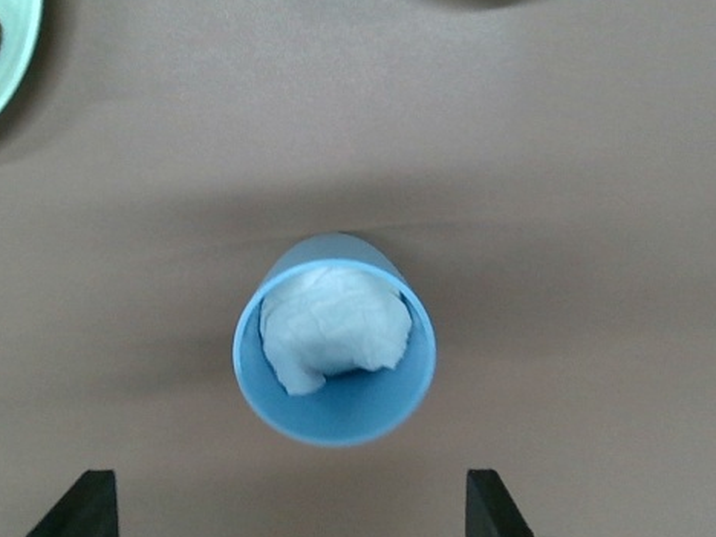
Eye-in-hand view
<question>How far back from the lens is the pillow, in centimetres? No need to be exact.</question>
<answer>not visible</answer>
<question>Where in the image do you see a white wad, and how far from the camera (in centimetres)?</question>
<answer>(x=332, y=329), 26 cm</answer>
<question>Taking depth into account, what's the distance between the point at (x=201, y=354) and the point at (x=485, y=98), in centimetres? No need to be exact.</question>
<answer>21</answer>
<question>which is deeper the point at (x=545, y=265) or the point at (x=305, y=334)</question>
<answer>point at (x=545, y=265)</answer>
